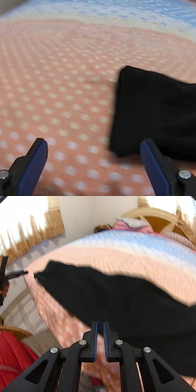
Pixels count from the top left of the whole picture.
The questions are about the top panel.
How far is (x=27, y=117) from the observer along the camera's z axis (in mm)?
202

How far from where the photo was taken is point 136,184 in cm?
15.6

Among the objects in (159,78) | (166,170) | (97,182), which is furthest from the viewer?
(159,78)

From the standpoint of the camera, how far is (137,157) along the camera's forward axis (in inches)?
6.96

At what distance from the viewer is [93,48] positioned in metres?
0.338

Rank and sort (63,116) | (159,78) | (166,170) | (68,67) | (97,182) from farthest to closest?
(68,67) > (159,78) > (63,116) > (97,182) > (166,170)

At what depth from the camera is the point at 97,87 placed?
25.5 centimetres

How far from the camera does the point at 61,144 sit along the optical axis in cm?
18.2

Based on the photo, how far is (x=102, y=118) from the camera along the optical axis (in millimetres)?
214

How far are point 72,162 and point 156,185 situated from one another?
0.361ft

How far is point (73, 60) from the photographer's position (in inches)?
11.83

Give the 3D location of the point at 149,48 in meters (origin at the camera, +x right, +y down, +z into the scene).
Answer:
(0.120, -0.116, 0.367)

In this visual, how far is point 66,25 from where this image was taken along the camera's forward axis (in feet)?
1.400

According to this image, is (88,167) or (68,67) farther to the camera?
(68,67)

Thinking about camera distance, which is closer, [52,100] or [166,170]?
[166,170]

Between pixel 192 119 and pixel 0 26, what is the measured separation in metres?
0.545

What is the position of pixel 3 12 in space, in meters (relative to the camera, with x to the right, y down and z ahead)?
(-0.940, -0.855, 1.333)

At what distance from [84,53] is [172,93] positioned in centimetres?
18.0

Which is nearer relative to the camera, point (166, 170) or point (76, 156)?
point (166, 170)

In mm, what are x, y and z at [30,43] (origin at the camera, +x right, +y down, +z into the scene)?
(-147, -119, 336)

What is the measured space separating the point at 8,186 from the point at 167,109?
8.10 inches

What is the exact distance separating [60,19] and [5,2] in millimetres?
1382

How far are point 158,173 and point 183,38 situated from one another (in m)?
0.492
